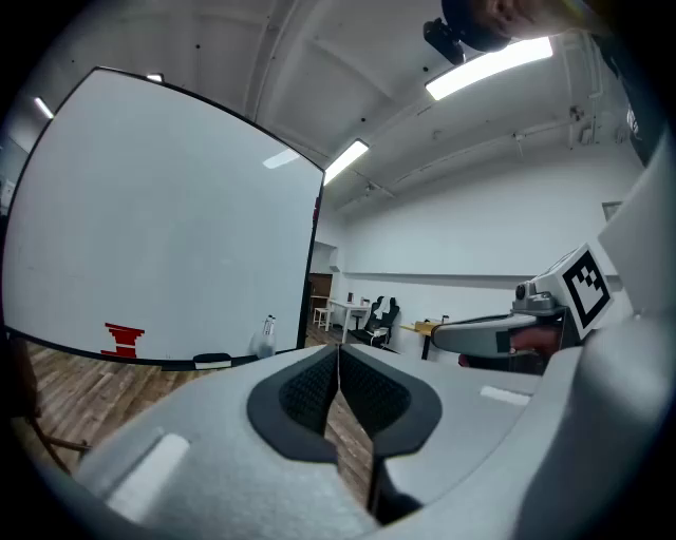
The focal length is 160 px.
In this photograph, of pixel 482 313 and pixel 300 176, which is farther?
pixel 482 313

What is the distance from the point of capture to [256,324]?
1.769 ft

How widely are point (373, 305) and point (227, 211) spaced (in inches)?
121.80

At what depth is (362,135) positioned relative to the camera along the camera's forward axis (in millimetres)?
2015

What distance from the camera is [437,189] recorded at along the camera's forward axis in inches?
93.64

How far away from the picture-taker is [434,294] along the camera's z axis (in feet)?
7.57

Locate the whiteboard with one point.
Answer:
(158, 222)

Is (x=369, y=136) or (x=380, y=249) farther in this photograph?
(x=380, y=249)

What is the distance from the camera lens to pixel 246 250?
0.51 metres

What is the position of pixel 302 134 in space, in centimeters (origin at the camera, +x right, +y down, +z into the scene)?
(-56.7, -219.9, 214.1)

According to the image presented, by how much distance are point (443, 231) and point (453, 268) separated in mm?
632

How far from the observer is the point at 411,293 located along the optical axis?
266.5 cm

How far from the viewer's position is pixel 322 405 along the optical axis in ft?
0.25

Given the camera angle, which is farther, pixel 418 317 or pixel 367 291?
pixel 367 291

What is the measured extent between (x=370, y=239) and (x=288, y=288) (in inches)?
127.08

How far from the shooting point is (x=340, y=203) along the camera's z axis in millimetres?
3936

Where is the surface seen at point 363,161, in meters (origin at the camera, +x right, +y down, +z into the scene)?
(0.475, -1.878, 2.500)

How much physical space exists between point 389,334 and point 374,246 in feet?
6.32
